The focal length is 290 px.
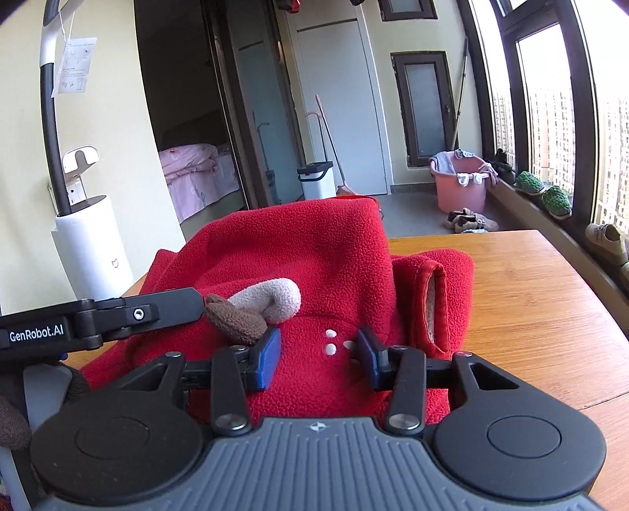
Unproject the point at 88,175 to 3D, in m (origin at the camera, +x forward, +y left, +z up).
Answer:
(0.532, 0.565, 0.225)

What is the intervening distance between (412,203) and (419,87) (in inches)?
37.04

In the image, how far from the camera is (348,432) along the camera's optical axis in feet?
0.180

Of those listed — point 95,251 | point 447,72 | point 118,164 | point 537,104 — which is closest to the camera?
point 95,251

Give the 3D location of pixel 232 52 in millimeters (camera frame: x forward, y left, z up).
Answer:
(1238, 463, 1176)

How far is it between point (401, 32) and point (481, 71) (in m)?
0.675

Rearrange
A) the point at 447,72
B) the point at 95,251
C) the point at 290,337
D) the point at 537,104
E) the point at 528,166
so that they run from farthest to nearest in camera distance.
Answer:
the point at 447,72 > the point at 528,166 > the point at 537,104 > the point at 95,251 > the point at 290,337

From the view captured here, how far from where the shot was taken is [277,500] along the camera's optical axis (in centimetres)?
3.9

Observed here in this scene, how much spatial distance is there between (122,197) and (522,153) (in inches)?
75.12

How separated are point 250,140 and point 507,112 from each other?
167.5cm

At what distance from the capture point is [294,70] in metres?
1.970

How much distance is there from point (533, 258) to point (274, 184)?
85.06 inches

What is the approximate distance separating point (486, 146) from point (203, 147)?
2123 mm

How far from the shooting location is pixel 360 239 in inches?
6.81

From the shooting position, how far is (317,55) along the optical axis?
1.877 meters

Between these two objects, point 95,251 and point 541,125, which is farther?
point 541,125

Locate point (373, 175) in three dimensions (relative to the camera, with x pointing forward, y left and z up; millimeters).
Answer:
(2287, -455, 748)

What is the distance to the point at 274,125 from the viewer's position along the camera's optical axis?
2190 mm

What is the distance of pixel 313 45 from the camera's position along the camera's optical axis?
6.028 ft

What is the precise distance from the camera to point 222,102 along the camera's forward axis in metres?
1.349

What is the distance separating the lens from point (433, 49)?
1.655 meters

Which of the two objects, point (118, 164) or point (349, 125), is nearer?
point (118, 164)

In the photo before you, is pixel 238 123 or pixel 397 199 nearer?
pixel 238 123
